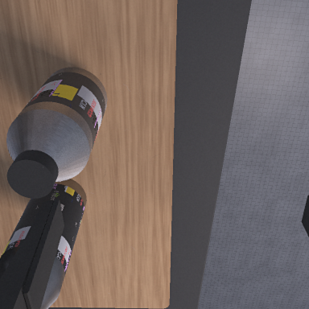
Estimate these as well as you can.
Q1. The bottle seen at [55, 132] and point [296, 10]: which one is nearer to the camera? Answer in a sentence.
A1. That would be the bottle seen at [55, 132].

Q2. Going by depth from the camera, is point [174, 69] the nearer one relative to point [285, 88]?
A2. Yep

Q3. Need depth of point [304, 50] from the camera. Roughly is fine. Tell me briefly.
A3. 115 centimeters, roughly.

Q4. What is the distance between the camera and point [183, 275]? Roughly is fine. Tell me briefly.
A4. Around 49 centimeters.

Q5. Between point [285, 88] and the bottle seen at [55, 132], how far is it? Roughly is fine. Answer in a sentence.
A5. I'd say 108 centimeters.

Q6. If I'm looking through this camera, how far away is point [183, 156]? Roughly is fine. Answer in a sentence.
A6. I'd estimate 41 centimeters.

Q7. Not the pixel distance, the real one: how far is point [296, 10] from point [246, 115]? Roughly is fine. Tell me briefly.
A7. Just about 35 centimeters.

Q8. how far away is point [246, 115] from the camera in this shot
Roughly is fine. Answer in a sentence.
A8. It's roughly 126 centimeters from the lens.

